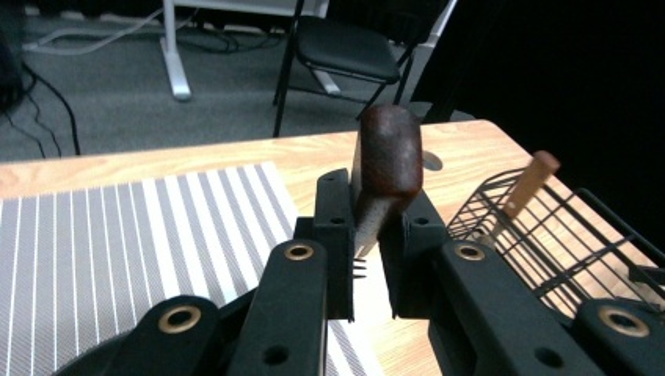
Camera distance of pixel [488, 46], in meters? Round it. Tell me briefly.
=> From the lens, pixel [488, 46] is about 1.4 m away.
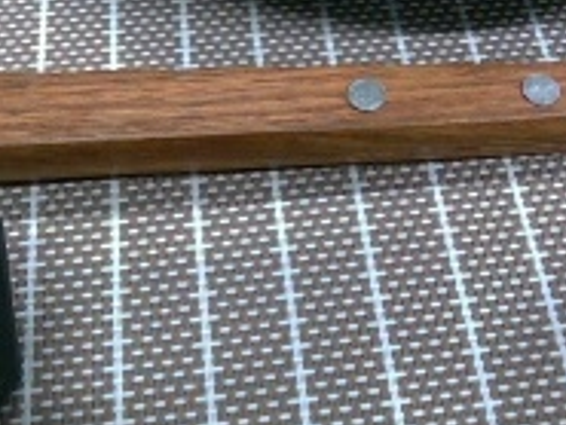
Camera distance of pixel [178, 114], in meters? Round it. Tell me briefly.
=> From the lens, pixel [178, 114] is about 0.1 m away.
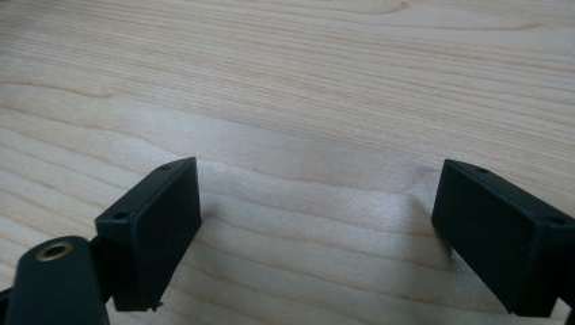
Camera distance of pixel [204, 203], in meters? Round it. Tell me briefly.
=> From the lens, pixel [204, 203] is about 0.1 m away.
